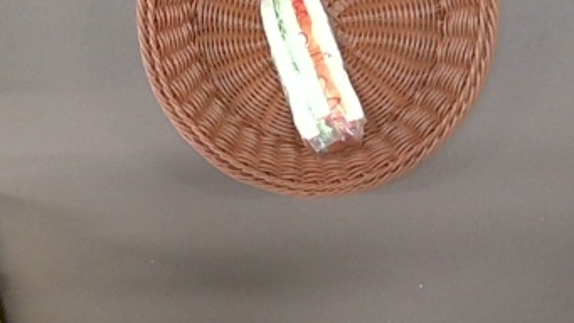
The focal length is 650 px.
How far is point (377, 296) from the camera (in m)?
0.670
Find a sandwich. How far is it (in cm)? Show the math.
Location: (312, 66)
Edges: (280, 76), (341, 53)
Size in the image = sqrt((341 - 280)^2 + (76 - 53)^2) = 65 px
True size: about 5.1 cm
Distance = focal length * true size / size in the image = 650 * 5.1 / 65 = 51.0 cm
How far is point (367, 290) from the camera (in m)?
0.668
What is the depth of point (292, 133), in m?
0.605
